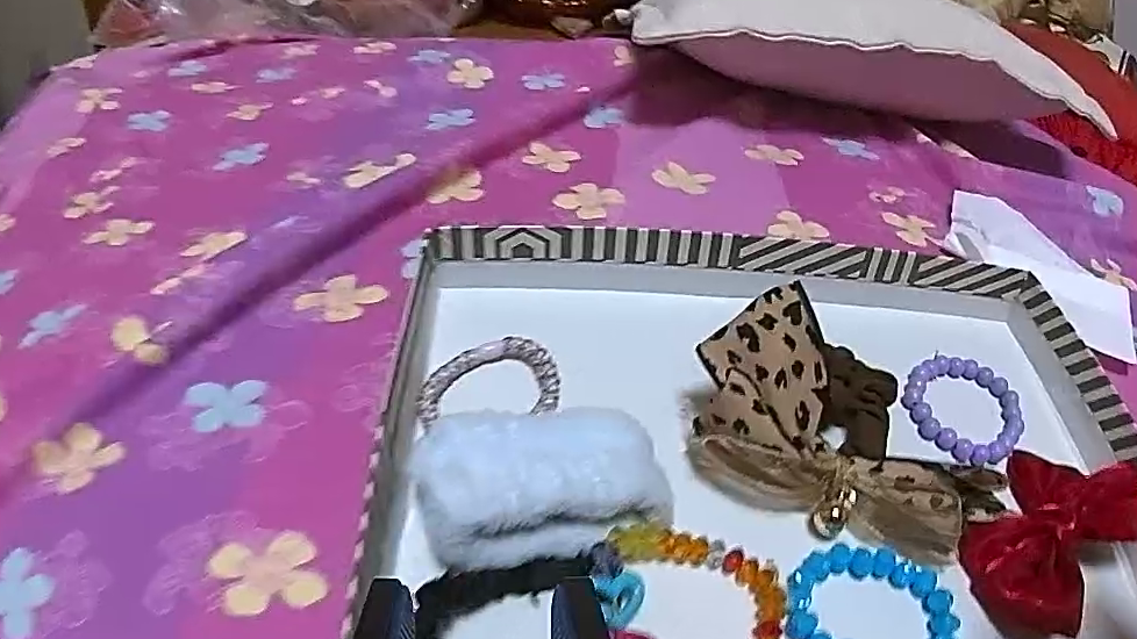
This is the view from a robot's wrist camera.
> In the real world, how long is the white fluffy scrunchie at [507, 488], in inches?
3 inches
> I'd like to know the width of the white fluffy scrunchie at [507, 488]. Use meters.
0.05 meters
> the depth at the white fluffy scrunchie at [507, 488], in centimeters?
22 centimeters
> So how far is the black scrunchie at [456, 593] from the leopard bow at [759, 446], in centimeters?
12 centimeters
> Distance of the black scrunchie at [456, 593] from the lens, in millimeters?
224 millimeters
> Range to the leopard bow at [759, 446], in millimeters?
241 millimeters
